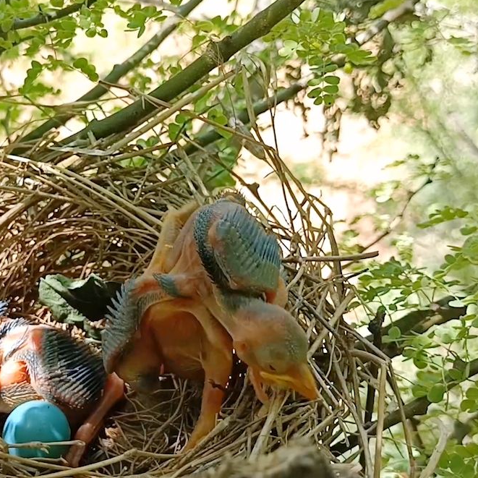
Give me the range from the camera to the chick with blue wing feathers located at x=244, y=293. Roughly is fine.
38 cm

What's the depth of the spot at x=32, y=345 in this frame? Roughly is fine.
46 cm

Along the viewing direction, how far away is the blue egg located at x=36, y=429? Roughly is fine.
42 cm

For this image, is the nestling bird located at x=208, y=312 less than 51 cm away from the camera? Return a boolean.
True

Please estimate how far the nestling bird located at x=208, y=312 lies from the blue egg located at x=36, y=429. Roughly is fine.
8 cm

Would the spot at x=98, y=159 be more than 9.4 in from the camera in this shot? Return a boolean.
True

